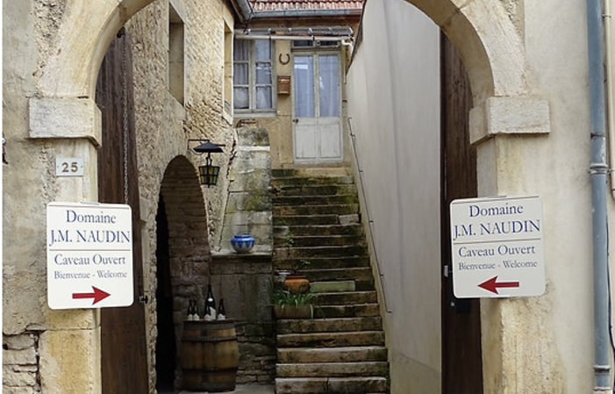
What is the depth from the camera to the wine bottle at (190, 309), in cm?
963.7
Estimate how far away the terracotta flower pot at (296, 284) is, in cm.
1021.1
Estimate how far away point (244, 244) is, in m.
10.555
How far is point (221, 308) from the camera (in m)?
9.719
